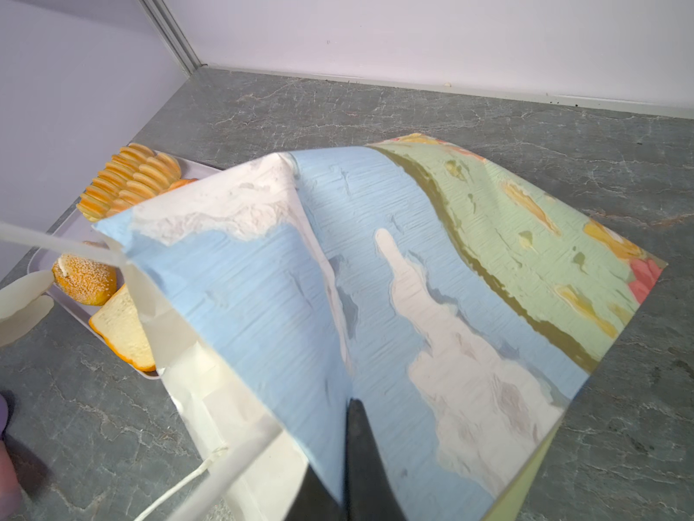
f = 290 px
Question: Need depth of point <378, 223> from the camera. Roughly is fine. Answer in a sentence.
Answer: I'd estimate 0.13 meters.

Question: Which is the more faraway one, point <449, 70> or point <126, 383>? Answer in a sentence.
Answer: Point <449, 70> is further away.

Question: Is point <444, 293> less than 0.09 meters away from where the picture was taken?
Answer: Nope.

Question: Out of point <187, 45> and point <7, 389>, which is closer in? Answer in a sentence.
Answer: Point <7, 389> is nearer.

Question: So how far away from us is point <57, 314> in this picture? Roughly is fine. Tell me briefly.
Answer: Estimated at 0.43 meters.

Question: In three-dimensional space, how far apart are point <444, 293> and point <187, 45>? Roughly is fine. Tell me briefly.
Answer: Close to 0.83 meters.

